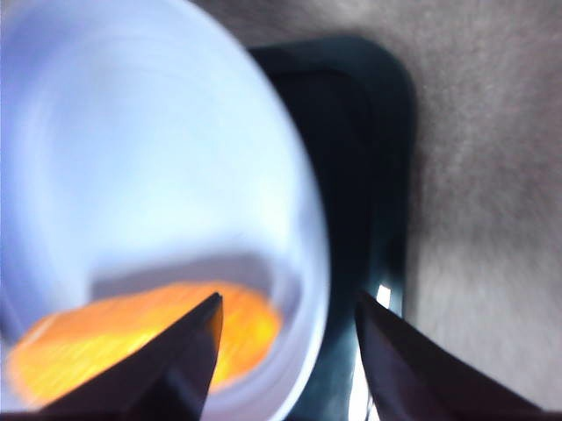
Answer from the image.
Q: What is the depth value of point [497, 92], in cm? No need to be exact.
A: About 12 centimetres from the camera.
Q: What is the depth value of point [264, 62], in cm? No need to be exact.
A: About 14 centimetres from the camera.
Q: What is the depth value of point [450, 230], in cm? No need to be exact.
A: About 13 centimetres from the camera.
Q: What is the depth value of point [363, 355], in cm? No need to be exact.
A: About 11 centimetres from the camera.
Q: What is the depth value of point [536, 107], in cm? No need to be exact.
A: About 11 centimetres from the camera.
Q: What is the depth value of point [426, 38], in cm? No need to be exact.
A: About 12 centimetres from the camera.
